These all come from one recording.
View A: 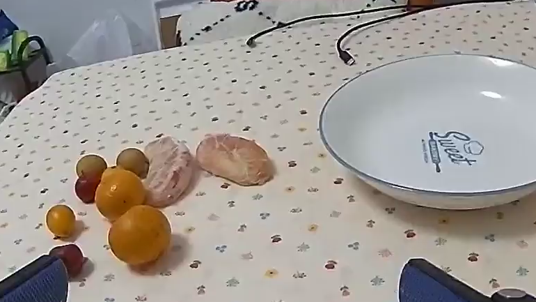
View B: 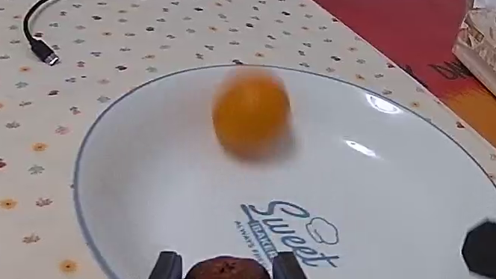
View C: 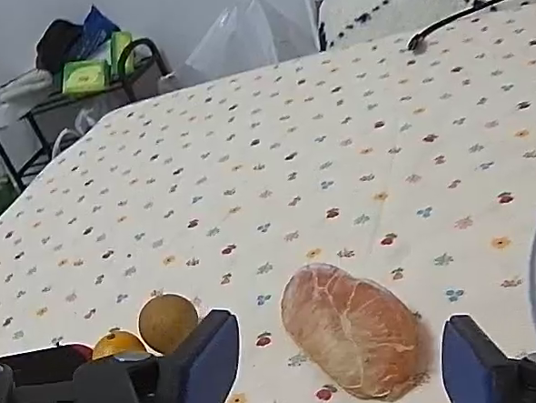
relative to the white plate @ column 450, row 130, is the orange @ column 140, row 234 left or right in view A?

left

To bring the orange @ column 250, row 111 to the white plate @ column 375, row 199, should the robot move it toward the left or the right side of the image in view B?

right

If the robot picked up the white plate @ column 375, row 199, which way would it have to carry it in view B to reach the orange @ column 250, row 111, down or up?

up

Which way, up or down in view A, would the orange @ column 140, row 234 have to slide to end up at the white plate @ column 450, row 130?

up

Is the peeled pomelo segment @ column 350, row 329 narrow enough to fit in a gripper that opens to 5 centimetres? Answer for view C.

yep

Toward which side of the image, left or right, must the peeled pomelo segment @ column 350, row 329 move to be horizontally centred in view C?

left

